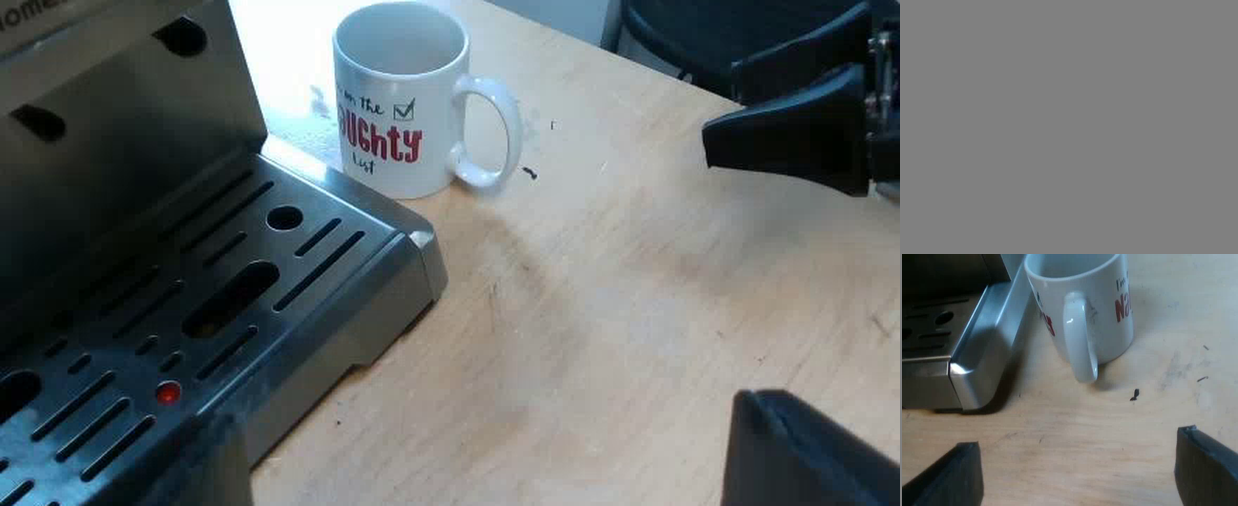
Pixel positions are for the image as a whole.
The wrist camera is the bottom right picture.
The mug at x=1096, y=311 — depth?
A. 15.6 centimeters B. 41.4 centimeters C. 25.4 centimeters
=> C. 25.4 centimeters
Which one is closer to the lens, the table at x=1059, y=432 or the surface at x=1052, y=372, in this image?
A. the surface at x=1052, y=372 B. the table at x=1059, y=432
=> B. the table at x=1059, y=432
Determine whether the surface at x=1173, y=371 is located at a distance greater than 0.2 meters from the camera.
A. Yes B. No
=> A. Yes
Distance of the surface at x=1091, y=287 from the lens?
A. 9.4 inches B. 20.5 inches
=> A. 9.4 inches
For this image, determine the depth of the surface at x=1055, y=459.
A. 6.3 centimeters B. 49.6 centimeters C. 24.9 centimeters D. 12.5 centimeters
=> C. 24.9 centimeters
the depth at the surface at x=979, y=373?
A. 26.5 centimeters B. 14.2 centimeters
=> A. 26.5 centimeters
